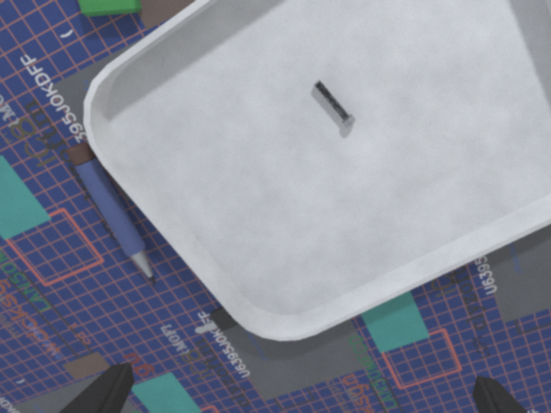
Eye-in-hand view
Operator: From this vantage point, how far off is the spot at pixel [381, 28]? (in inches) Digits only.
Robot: 11.7
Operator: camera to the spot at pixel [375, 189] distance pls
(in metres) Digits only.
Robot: 0.348
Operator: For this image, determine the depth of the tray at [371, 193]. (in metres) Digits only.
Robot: 0.350
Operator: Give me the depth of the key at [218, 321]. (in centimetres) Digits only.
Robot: 41.5
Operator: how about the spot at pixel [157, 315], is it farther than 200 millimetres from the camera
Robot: Yes.
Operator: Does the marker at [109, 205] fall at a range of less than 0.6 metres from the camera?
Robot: Yes.
